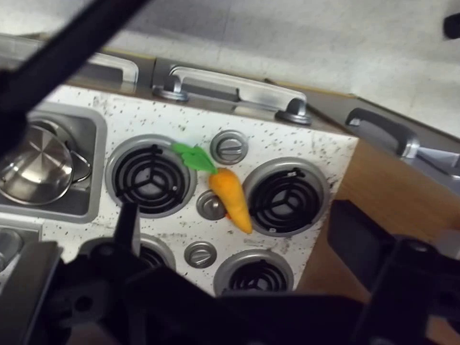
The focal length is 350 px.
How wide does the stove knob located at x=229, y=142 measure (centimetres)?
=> around 5.2cm
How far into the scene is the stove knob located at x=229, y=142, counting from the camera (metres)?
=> around 0.485m
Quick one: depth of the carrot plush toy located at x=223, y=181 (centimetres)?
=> around 48.1cm
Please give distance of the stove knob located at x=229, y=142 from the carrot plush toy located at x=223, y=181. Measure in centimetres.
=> around 5.5cm
